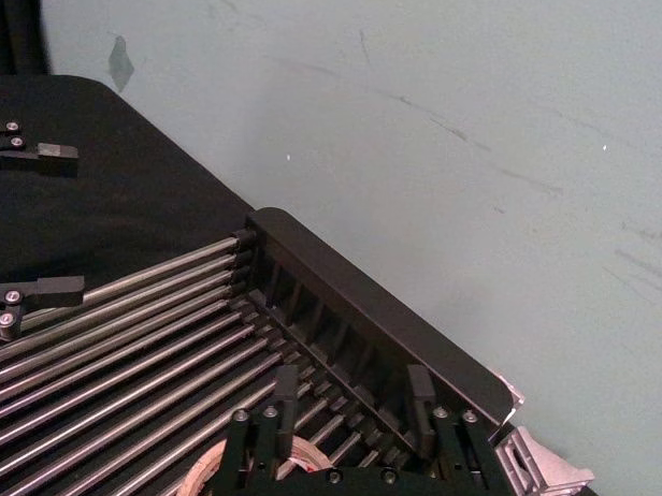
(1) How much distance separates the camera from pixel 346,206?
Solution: 39.9 centimeters
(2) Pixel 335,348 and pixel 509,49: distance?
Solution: 22.7 centimeters
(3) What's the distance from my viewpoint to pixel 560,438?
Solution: 31.7 centimeters
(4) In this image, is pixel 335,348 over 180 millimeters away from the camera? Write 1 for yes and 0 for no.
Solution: 1
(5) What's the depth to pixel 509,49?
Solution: 26.7 centimeters
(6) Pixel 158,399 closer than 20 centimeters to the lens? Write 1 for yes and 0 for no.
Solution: 0
